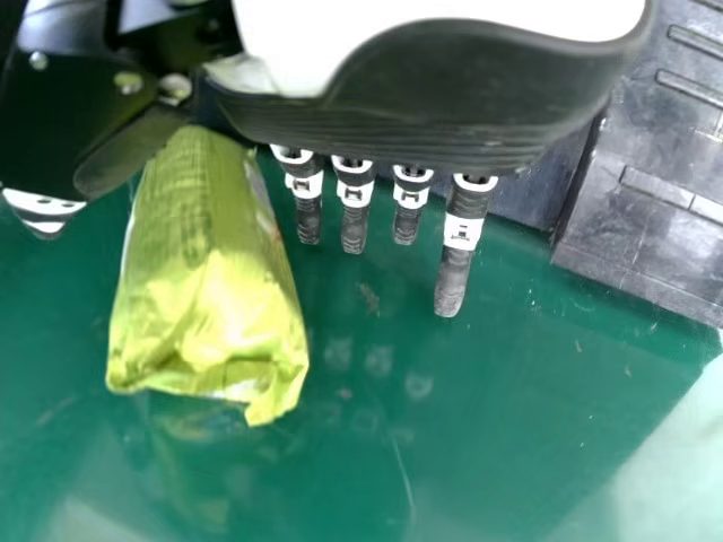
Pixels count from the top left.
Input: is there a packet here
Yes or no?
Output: yes
